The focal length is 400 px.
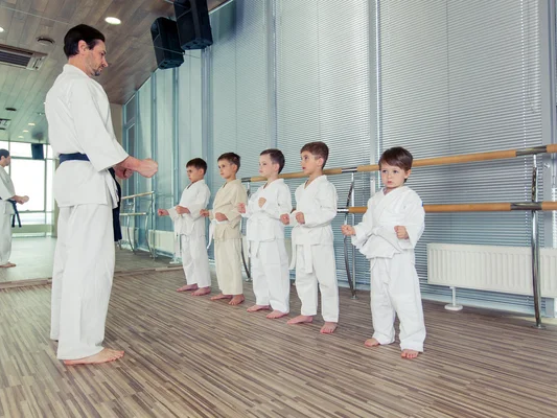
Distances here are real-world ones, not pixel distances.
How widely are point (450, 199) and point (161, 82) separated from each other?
3.55 metres

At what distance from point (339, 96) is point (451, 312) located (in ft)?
6.87

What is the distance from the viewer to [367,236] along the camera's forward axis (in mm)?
2128

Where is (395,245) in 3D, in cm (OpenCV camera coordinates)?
(58, 18, 199)

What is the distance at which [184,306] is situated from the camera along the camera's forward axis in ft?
9.95

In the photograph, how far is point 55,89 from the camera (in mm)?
1949

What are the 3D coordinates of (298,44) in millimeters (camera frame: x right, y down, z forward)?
(201, -1666, 4090)

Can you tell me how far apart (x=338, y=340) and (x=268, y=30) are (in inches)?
137

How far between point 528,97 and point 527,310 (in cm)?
135

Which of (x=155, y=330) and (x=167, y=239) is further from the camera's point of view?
(x=167, y=239)

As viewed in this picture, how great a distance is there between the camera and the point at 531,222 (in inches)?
95.1

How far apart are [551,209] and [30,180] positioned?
3.87 metres

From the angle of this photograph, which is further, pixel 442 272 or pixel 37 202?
pixel 37 202

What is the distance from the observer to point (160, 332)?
2.35 m

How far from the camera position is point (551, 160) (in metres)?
2.49

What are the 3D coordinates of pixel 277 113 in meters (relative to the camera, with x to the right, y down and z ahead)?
(-0.01, -1.03, 4.34)

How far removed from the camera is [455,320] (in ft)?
8.17

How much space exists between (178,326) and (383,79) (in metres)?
2.51

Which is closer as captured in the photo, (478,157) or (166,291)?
(478,157)

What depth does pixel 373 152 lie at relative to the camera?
3382 mm

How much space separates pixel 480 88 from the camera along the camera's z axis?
2.80 metres

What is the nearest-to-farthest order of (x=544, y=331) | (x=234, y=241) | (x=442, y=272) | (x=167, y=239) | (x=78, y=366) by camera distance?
1. (x=78, y=366)
2. (x=544, y=331)
3. (x=442, y=272)
4. (x=234, y=241)
5. (x=167, y=239)

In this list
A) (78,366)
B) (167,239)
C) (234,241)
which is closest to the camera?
(78,366)
